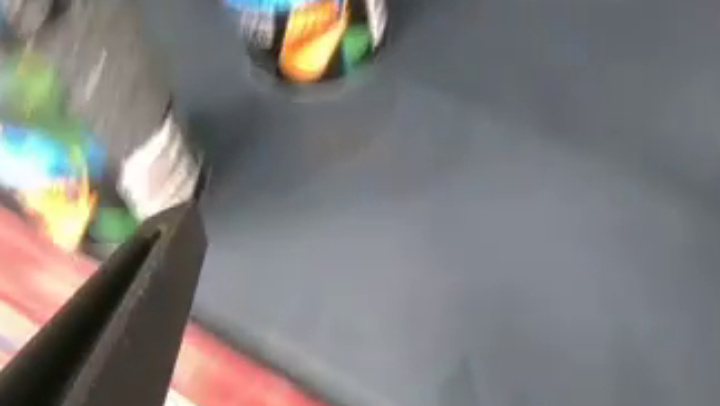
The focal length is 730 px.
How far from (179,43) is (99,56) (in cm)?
11.5

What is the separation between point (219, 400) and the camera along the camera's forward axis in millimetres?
230

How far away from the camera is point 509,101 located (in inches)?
11.30

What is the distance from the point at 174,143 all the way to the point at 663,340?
6.95 inches

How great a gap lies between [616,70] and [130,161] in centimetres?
18.9

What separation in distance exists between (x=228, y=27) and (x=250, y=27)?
1.98 inches

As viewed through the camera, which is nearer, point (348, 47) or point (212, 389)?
point (212, 389)

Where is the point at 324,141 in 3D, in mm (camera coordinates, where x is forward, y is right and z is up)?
(283, -13, 23)

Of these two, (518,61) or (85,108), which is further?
(518,61)

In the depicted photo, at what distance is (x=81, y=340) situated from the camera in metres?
0.092

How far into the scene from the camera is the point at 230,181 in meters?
0.275

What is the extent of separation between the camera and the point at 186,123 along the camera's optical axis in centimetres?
29.8

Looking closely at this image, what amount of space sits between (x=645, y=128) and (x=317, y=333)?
0.146 metres

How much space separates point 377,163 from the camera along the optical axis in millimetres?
273

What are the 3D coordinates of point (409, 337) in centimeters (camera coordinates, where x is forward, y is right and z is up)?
(22.8, 1.5, -4.3)

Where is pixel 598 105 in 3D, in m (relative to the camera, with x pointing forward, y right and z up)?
(0.281, 0.093, 0.038)

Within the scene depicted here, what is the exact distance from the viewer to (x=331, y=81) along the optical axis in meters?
0.304

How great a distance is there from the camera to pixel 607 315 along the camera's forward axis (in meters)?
0.226

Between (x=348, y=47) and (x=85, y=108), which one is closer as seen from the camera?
(x=85, y=108)

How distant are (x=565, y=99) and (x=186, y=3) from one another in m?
0.178

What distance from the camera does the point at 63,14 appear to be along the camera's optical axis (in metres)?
0.202
